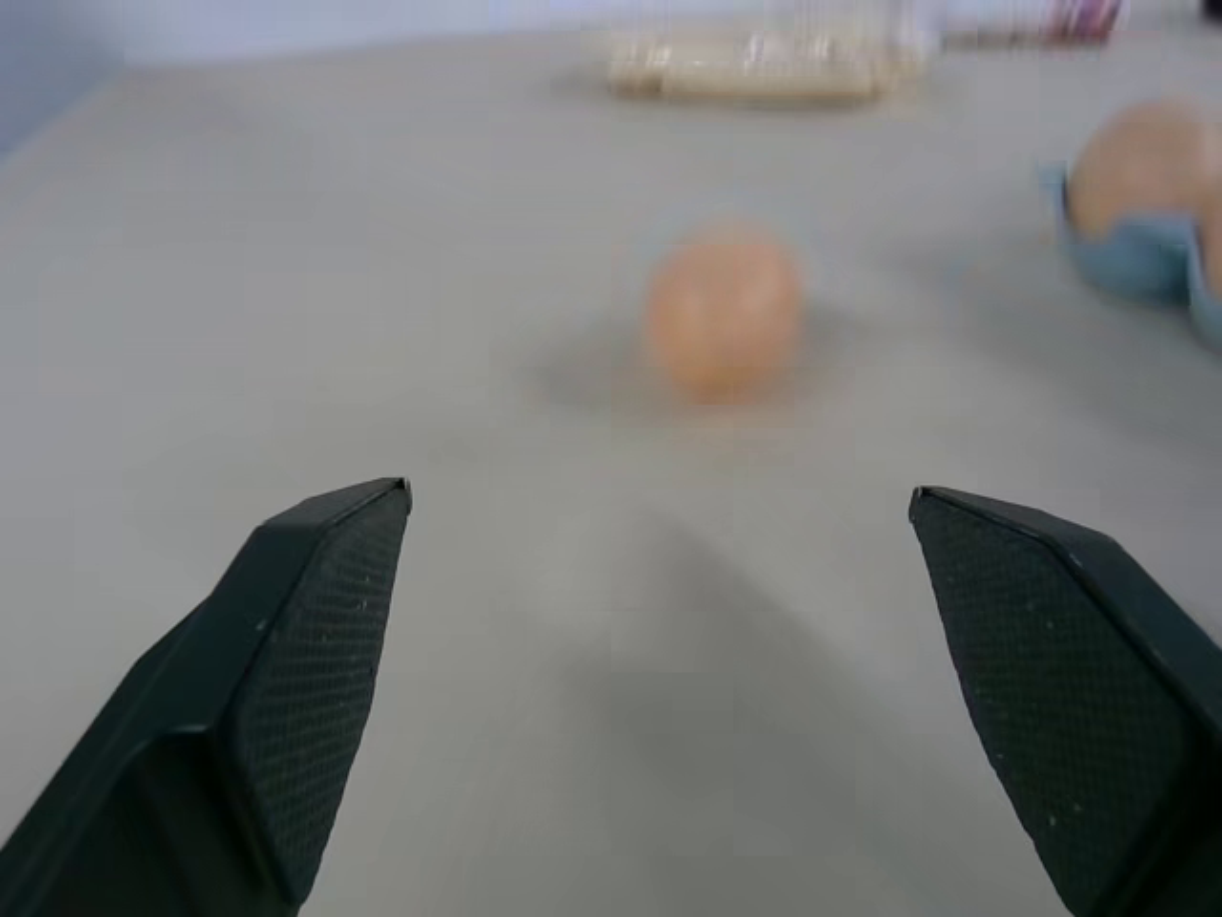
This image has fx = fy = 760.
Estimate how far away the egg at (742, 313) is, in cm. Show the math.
Actual size: about 3.9 cm
Edges: (644, 313), (800, 313)
Size in the image = 800 - 644 = 156 px
Distance from the camera = focal length * actual size / size in the image = 760 * 3.9 / 156 = 19.0 cm
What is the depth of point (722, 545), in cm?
15.9
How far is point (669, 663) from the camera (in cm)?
13.1
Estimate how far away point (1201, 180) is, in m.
0.196
